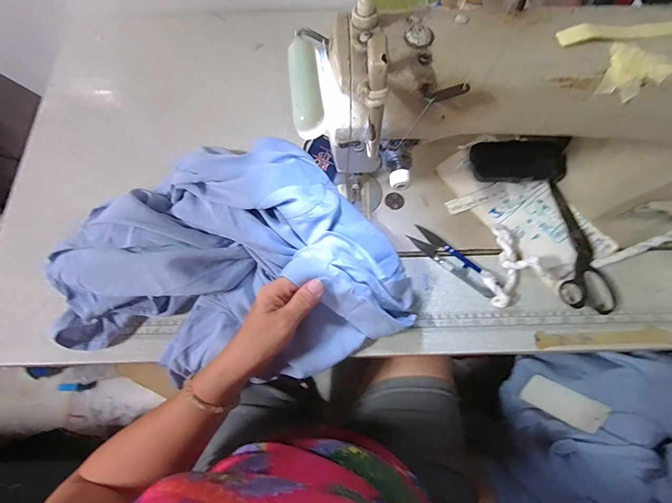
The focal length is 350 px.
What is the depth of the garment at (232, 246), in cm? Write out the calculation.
Edges: (45, 269), (405, 269)
Actual span ≈ 39.1 cm
Span in the image = 405 − 45 = 360 px
Distance from the camera = focal length × actual span / span in the image = 350 × 39.1 / 360 = 38.0 cm
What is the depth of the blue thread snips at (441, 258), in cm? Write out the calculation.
Edges: (407, 235), (494, 296)
Actual span ≈ 12.6 cm
Span in the image = √((494 − 407)² + (296 − 235)²) = 106 px
Distance from the camera = focal length × actual span / span in the image = 350 × 12.6 / 106 = 41.6 cm
